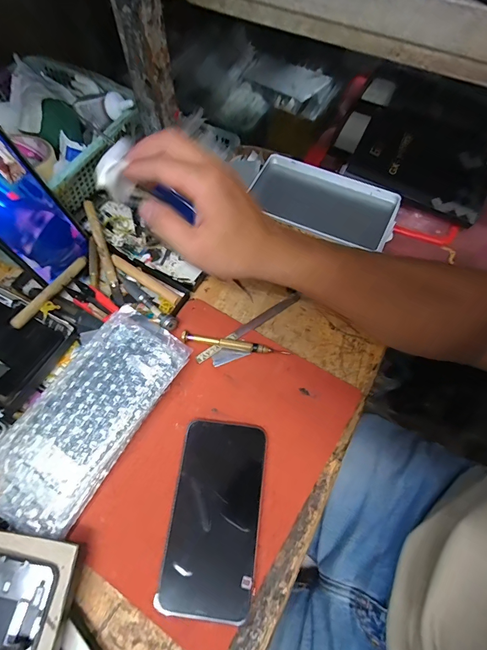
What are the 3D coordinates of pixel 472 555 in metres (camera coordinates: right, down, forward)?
(0.190, 0.193, 0.295)

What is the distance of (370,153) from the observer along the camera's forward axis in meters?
0.464

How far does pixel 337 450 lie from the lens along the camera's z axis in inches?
12.77

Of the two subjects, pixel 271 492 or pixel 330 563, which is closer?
pixel 271 492

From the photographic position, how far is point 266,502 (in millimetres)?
297

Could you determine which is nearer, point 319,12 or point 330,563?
point 319,12

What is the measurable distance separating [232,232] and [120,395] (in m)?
0.168

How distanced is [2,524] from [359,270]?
0.367 meters

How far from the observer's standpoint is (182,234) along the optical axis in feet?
0.933

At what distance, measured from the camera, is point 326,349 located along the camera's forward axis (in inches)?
14.51

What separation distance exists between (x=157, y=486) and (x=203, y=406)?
79 millimetres

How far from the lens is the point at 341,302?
32.4 cm

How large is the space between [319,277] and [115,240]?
0.814 feet

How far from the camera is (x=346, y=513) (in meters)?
0.439

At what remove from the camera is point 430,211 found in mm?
457

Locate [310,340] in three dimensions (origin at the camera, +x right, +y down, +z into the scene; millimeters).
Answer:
(68, 17, 375)

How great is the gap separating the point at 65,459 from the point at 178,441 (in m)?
0.094

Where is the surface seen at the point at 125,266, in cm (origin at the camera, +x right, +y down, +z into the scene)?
(-13.0, -6.2, 39.6)

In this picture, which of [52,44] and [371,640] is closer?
[371,640]

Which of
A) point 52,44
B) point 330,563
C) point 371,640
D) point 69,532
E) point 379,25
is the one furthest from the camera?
point 52,44

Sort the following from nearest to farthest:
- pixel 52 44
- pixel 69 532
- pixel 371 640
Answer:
pixel 69 532, pixel 371 640, pixel 52 44

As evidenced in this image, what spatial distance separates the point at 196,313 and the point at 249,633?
278 mm

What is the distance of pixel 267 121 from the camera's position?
656mm
